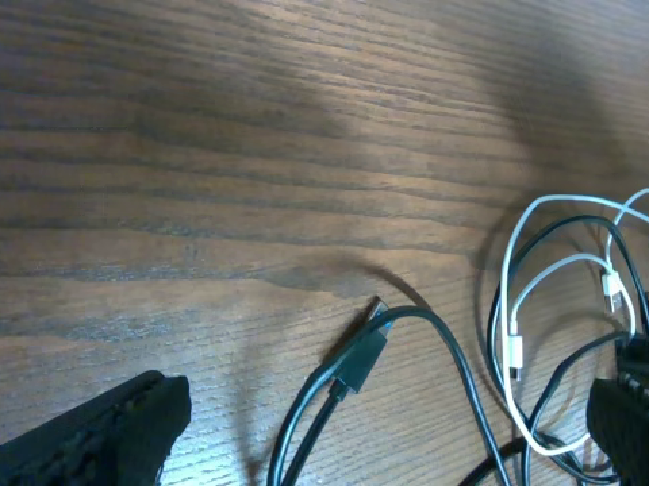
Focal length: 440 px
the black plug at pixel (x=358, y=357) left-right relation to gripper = Left.
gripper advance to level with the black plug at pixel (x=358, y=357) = 7.7 cm.
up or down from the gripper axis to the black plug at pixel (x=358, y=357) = Down.
